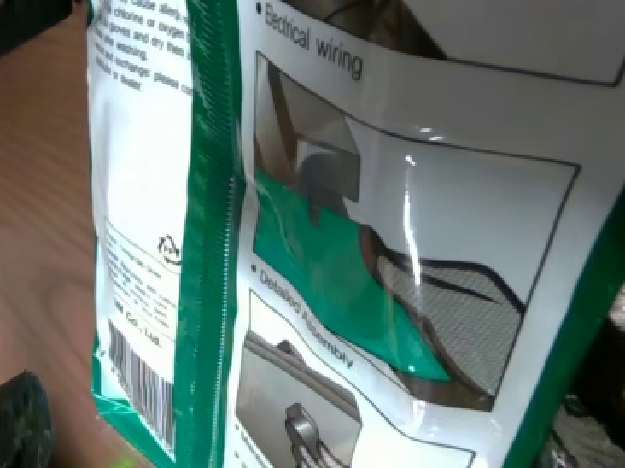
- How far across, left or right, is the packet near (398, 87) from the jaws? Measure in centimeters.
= right by 1.8
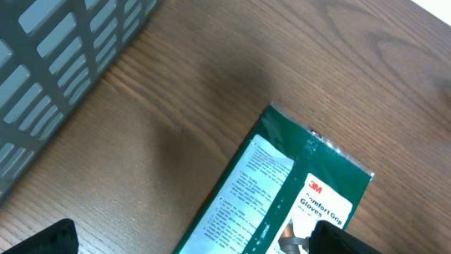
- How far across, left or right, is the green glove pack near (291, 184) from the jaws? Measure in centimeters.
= right by 10.3
